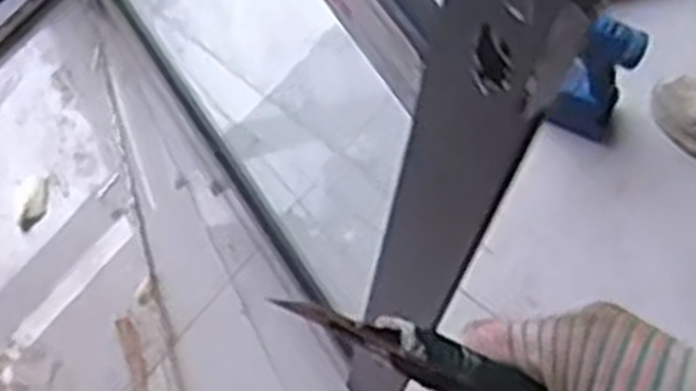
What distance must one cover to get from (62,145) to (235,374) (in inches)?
17.16

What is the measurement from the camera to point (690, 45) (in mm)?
1767

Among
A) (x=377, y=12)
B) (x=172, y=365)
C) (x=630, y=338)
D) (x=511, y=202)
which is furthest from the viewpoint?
(x=511, y=202)

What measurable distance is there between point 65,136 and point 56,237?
0.159m

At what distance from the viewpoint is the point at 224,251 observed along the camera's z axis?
149.3cm

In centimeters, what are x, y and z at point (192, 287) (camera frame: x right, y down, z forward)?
(-21.8, 12.9, 147.0)

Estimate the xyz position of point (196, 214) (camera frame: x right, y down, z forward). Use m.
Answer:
(-0.219, 0.027, 1.515)

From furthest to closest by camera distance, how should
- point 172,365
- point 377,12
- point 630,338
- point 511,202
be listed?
point 511,202, point 172,365, point 377,12, point 630,338

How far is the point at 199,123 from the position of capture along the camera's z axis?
147.2 centimetres

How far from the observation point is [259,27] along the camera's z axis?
172.6 cm

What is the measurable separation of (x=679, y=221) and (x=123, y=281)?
815mm

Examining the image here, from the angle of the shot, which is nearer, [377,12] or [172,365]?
[377,12]

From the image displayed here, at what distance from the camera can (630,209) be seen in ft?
5.195

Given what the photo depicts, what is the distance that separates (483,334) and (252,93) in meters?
1.189

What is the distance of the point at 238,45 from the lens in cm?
172.2

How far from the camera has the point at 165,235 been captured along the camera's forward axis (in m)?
1.502

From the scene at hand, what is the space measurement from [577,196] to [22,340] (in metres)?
0.829

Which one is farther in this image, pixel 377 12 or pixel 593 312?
pixel 377 12

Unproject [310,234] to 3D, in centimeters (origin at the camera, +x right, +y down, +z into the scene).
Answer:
(-5.5, 5.5, 151.2)

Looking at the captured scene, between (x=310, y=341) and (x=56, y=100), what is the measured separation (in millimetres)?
537

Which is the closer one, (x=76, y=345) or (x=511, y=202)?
(x=76, y=345)

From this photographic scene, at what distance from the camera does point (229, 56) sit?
5.361ft

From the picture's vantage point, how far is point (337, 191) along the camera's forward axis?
155.1 centimetres
